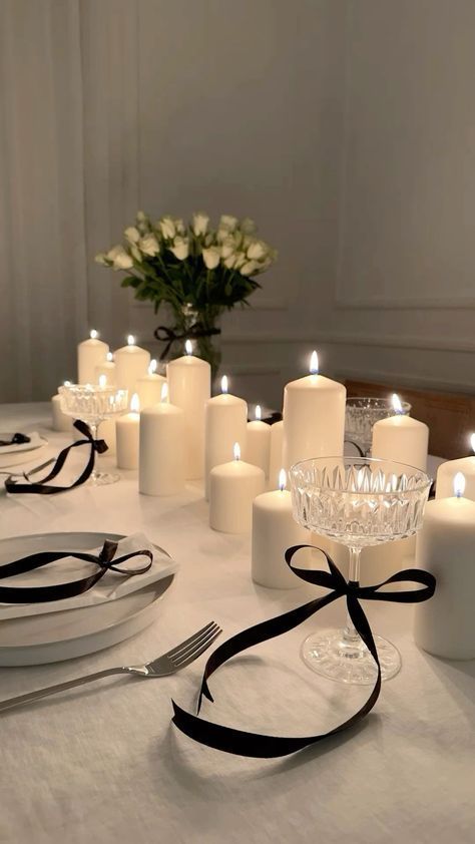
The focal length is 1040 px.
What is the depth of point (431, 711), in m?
0.69
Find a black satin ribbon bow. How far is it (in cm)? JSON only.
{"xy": [285, 625], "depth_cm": 73.8}
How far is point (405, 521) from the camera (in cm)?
75.3
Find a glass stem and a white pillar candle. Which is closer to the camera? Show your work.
Glass stem: pixel (353, 579), depth ≈ 75.9 cm
White pillar candle: pixel (191, 405), depth ≈ 124.9 cm
Comparison: 75.9 < 124.9
Closer: glass stem
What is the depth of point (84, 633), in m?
0.74
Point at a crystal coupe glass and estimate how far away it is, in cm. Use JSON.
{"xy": [357, 525], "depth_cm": 74.6}
